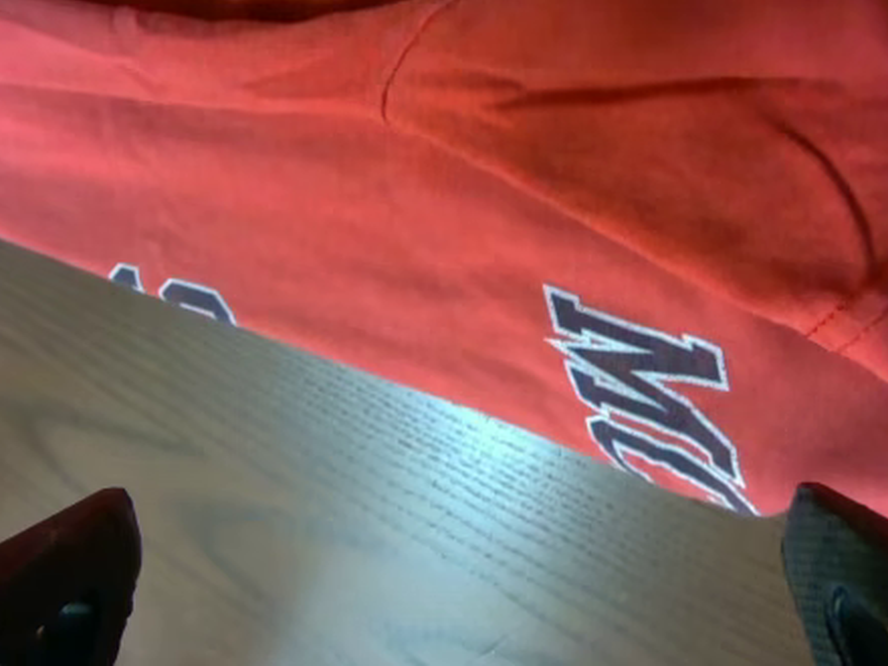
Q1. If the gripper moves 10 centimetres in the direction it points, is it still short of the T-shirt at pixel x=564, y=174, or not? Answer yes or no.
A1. No.

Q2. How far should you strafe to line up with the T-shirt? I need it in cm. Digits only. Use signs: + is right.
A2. 2.3

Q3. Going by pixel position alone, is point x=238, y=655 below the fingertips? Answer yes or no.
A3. Yes.

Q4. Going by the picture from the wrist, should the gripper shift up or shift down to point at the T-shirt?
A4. up

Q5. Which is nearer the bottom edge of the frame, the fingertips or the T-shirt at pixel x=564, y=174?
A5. The fingertips.

